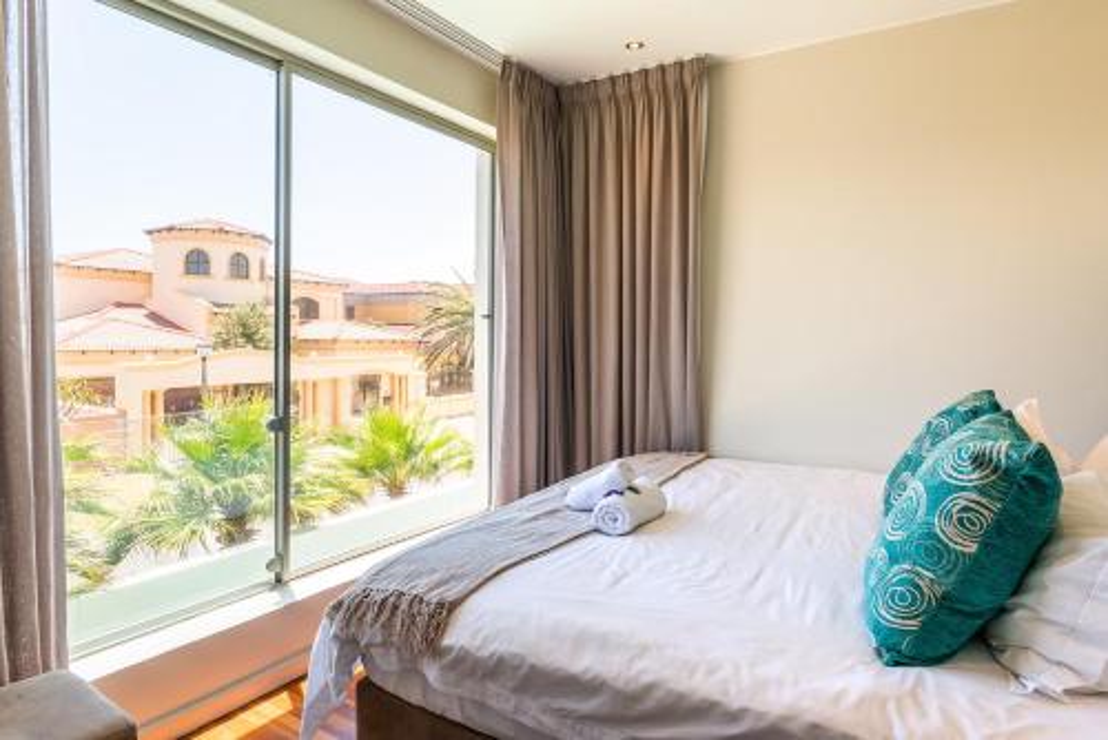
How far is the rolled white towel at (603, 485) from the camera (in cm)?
209.0
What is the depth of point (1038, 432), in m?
1.858
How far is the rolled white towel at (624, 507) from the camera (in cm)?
194.8
